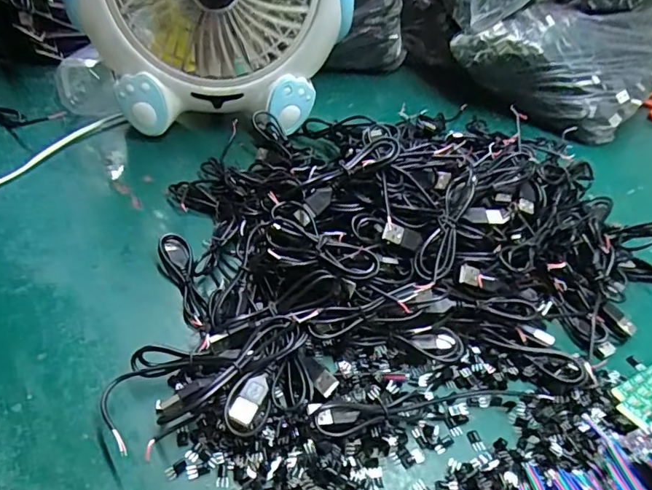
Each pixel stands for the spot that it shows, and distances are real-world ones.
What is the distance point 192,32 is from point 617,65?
472 millimetres

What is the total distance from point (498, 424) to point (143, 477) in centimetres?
21.1

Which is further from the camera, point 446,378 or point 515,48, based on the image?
point 515,48

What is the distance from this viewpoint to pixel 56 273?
0.35 metres

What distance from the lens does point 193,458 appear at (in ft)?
0.89

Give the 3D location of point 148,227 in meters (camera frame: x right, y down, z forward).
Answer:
(-0.143, -0.014, 0.401)

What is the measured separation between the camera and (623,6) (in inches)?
24.53

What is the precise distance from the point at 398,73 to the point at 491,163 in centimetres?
30.9

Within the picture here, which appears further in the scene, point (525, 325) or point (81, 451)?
point (525, 325)

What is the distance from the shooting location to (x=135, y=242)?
1.271ft

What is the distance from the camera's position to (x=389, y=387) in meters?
0.32

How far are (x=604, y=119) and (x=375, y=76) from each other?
0.28 metres

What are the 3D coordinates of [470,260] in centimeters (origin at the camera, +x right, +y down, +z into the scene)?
(9.9, 1.1, 35.5)

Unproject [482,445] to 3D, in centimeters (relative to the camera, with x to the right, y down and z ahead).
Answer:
(9.2, 11.9, 30.3)

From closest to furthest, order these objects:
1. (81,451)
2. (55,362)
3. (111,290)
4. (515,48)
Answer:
1. (81,451)
2. (55,362)
3. (111,290)
4. (515,48)

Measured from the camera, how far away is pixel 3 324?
12.52 inches

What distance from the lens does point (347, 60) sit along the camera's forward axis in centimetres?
66.1

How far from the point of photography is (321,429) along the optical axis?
27.8cm

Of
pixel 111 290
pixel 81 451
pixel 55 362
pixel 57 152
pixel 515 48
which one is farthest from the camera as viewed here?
pixel 515 48

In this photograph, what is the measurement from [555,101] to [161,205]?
45.3 cm

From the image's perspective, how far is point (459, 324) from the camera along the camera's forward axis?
35.4 cm

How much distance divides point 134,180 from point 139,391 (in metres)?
0.21
